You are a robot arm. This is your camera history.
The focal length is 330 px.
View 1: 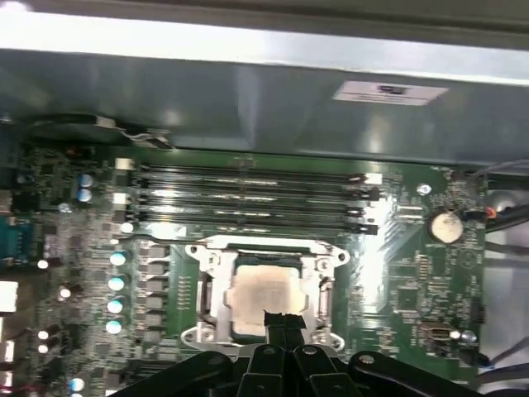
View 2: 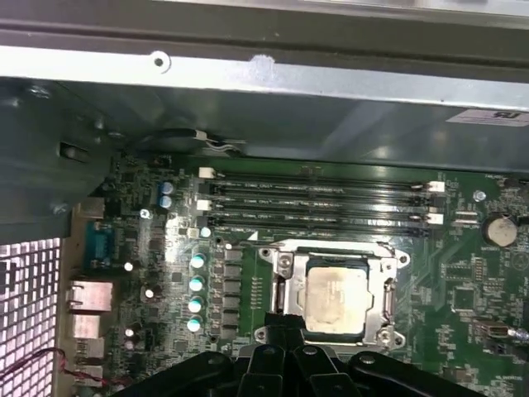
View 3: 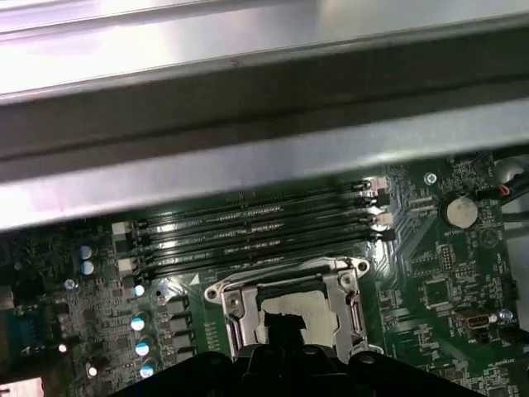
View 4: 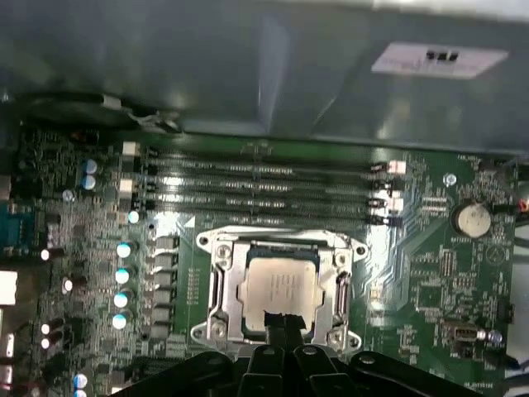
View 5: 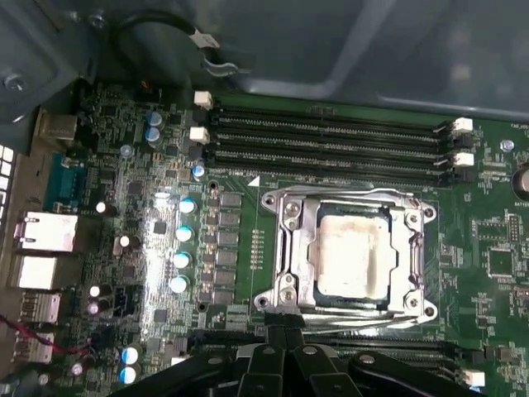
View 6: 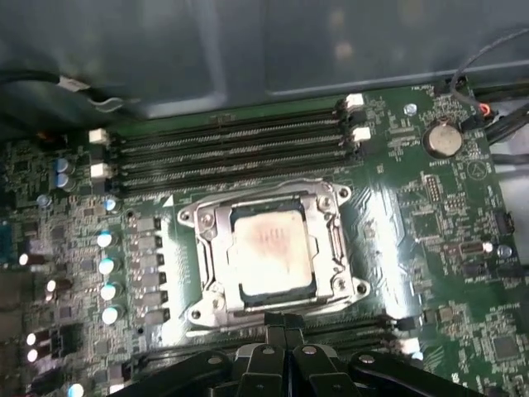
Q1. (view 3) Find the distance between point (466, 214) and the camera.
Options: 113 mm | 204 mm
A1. 204 mm

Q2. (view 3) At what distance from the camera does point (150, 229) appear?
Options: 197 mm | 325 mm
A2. 197 mm

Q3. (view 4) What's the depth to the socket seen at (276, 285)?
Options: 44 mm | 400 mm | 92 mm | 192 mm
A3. 192 mm

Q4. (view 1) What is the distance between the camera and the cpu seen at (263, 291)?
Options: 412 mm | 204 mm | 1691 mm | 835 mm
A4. 204 mm

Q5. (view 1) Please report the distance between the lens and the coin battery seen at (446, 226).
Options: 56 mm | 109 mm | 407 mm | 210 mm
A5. 210 mm

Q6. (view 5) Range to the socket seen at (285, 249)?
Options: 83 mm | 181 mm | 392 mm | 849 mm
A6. 181 mm

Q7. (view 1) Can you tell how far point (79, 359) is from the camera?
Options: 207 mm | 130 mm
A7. 207 mm

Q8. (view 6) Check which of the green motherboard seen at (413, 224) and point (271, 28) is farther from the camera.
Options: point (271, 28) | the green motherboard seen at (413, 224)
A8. the green motherboard seen at (413, 224)

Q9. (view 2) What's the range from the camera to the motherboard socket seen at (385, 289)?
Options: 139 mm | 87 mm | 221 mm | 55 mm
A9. 221 mm

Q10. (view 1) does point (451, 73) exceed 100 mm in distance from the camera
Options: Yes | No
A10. No

